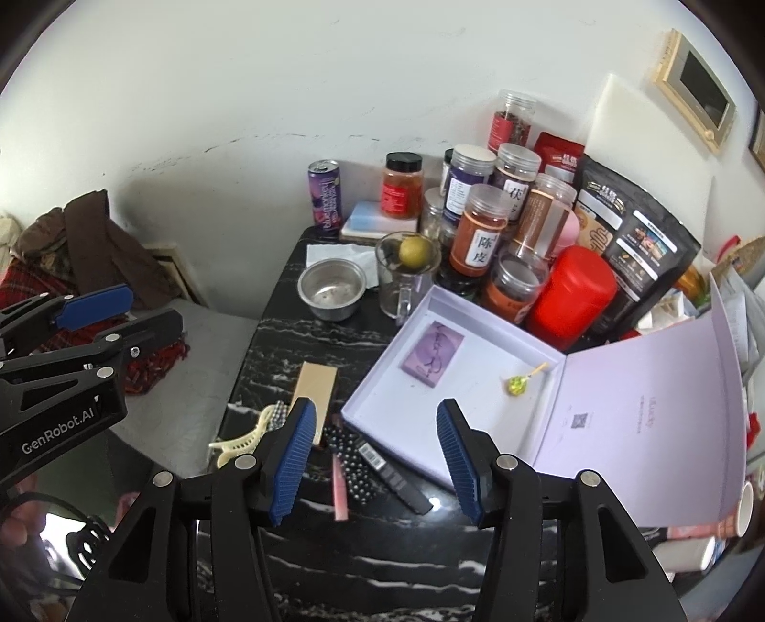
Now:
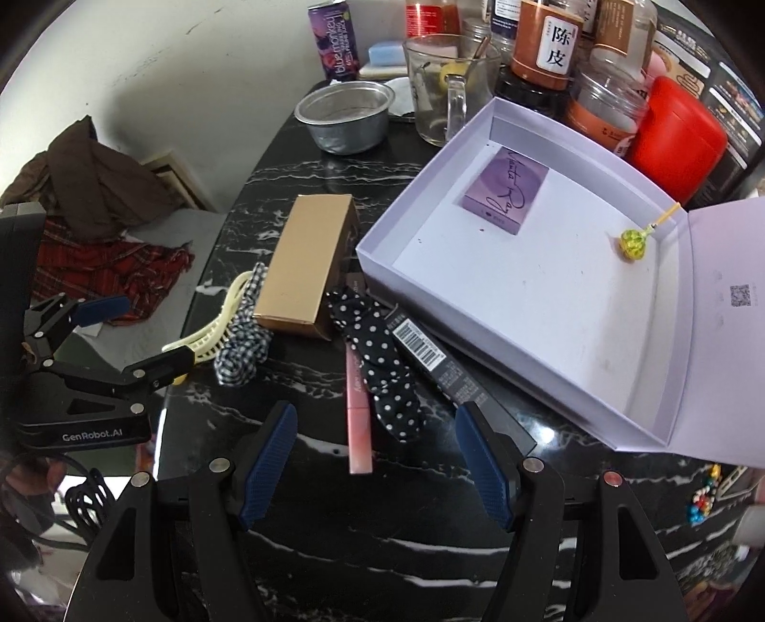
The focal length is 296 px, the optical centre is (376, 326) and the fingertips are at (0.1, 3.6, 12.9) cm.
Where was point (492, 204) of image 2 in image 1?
[419, 371]
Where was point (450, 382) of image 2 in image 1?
[387, 475]
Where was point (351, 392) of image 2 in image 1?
[335, 477]
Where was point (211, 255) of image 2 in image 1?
[236, 382]
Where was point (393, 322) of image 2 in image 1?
[358, 444]
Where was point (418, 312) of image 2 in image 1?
[371, 440]
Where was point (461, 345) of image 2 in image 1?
[394, 455]
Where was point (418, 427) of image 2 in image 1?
[371, 496]
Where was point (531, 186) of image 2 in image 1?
[448, 354]
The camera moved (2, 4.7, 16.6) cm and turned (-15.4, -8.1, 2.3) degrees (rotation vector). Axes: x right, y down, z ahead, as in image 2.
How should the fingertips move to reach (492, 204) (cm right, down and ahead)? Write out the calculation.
Match in image 1: (419, 371)
Lens distortion: too large to triangulate
Depth ≈ 20.0 cm
Right of the camera ≈ 8.8 cm
Down from the camera ≈ -9.3 cm
Offset = (right, down, depth) − fingertips = (8.8, -9.3, 20.0) − (0.1, 3.6, 12.9) = (8.7, -12.9, 7.1) cm
If I closed now, would that point be between the fingertips? no
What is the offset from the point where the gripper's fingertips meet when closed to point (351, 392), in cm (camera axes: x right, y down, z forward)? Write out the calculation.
Match in image 1: (335, 477)
Lens distortion: too large to triangulate
Depth ≈ 17.5 cm
Right of the camera = (x − centre x) × depth ÷ focal length = (351 − 376) × 17.5 ÷ 296 = -1.5 cm
Down from the camera = (y − centre y) × depth ÷ focal length = (392 − 326) × 17.5 ÷ 296 = 3.9 cm
Offset = (right, down, depth) − fingertips = (-1.5, 3.9, 17.5) − (0.1, 3.6, 12.9) = (-1.6, 0.3, 4.6) cm
If I closed now, would that point be between the fingertips? no
